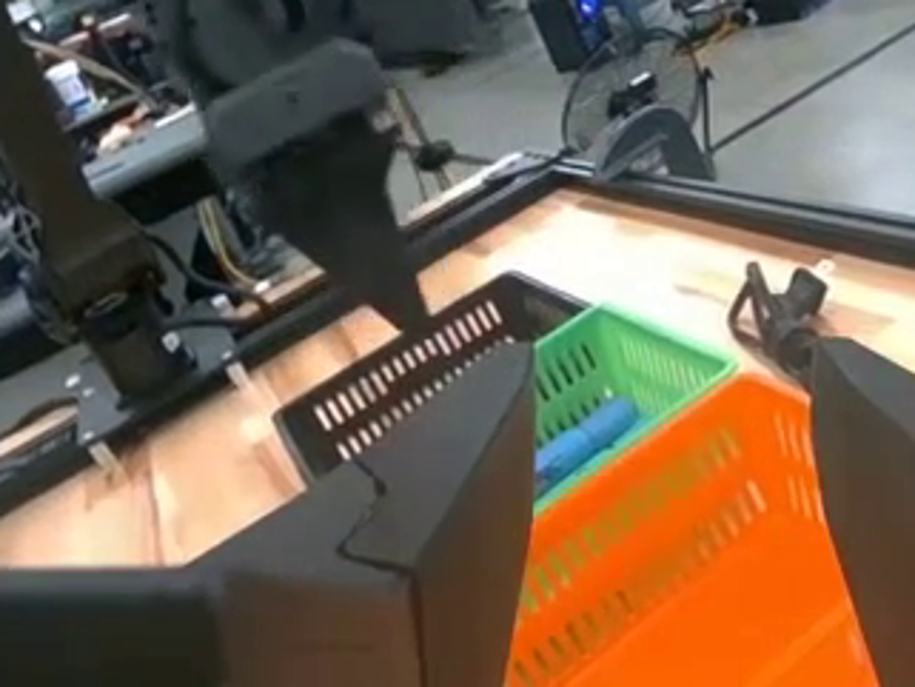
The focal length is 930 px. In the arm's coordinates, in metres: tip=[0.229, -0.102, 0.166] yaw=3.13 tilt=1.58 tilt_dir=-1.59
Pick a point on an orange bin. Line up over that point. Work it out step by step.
Orange bin: at (688, 628)
Spot straight below the gripper: below the picture
Error right in the picture ≈ -0.047 m
Error up in the picture ≈ 0.151 m
Picture right, in the arm's axes = (cos(yaw), sin(yaw)) = (cos(3.13), sin(3.13)) = (-1.000, 0.012)
Picture up, in the arm's axes = (-sin(yaw), cos(yaw)) = (-0.012, -1.000)
Move = error right × picture right + error up × picture up = -0.047 × (-1.000, 0.012) + 0.151 × (-0.012, -1.000) = (0.045, -0.152) m
Target = tip + move = (0.229, -0.102) + (0.045, -0.152) = (0.274, -0.254) m
Length of the move = √(0.045² + (-0.152)²) = 0.159 m
Lined up before moving (within 0.02 m)? 0.159 ≥ 0.02, so no
